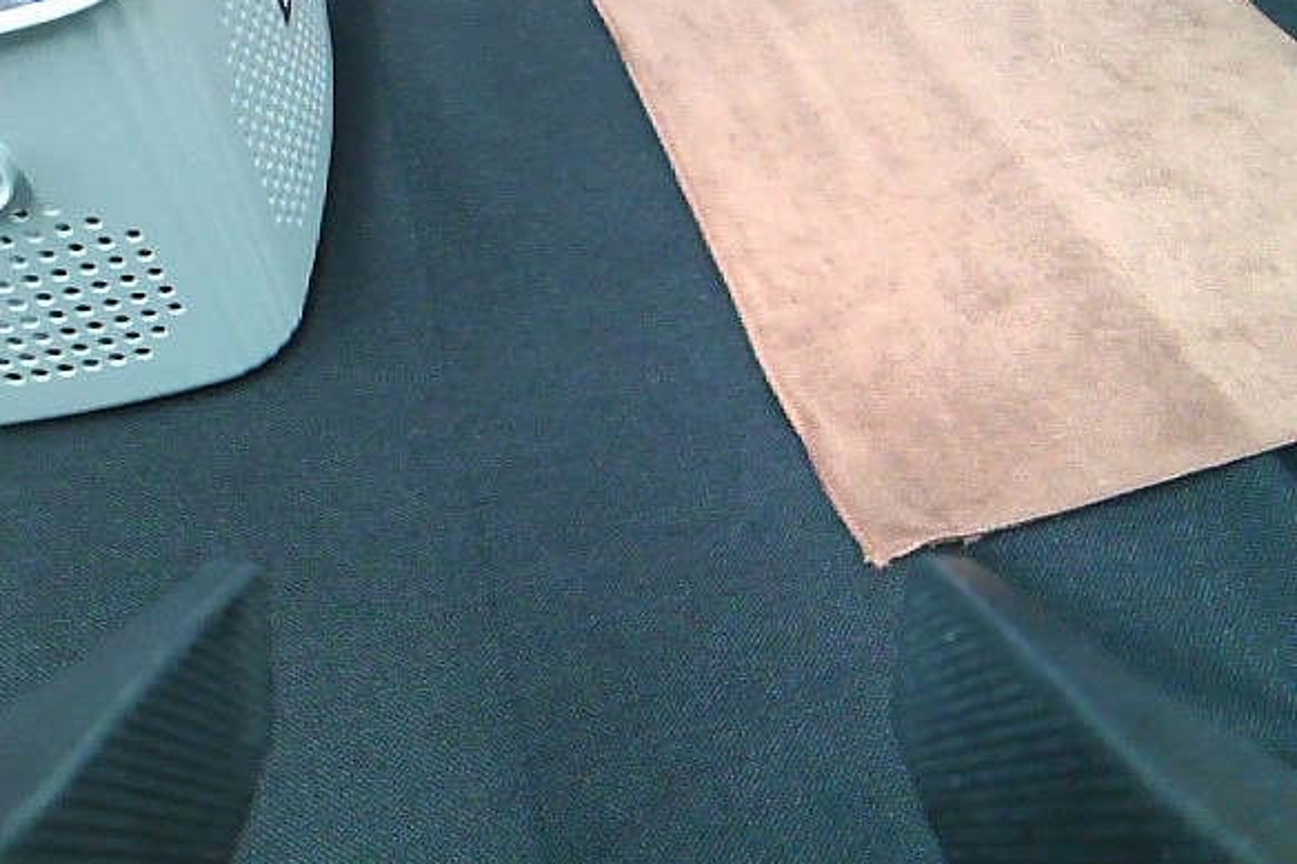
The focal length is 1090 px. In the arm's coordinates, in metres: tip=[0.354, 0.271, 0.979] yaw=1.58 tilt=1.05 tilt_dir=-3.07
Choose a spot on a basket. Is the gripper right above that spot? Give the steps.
Basket: at (138, 112)
Where the gripper would land: below the image
Gap right in the image ≈ -0.150 m
Gap up in the image ≈ 0.228 m
Image right, in the arm's axes = (cos(yaw), sin(yaw)) = (cos(1.58), sin(1.58)) = (-0.009, 1.000)
Image up, in the arm's axes = (-sin(yaw), cos(yaw)) = (-1.000, -0.009)
Move = gap right * image right + gap up * image up = -0.150 * (-0.009, 1.000) + 0.228 * (-1.000, -0.009) = (-0.227, -0.152) m
Target = tip + move = (0.354, 0.271) + (-0.227, -0.152) = (0.127, 0.119) m
Distance to move = sqrt((-0.227)^2 + (-0.152)^2) = 0.273 m
Lined up (within 0.02 m)? 0.273 >= 0.02, so no
